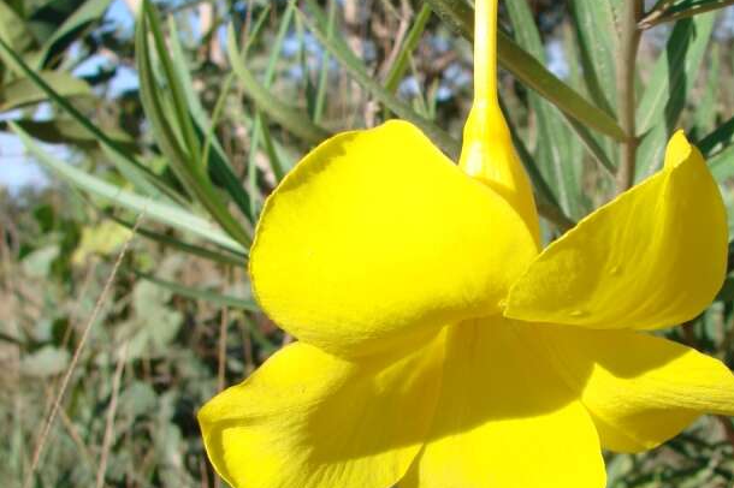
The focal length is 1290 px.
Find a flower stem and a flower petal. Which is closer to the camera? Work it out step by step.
Flower stem: at (629, 66), depth ≈ 19.7 cm
Flower petal: at (380, 242), depth ≈ 14.8 cm
Depths: 14.8 < 19.7
Answer: flower petal
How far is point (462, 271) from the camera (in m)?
0.15
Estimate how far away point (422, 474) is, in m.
0.18
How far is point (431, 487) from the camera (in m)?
0.18
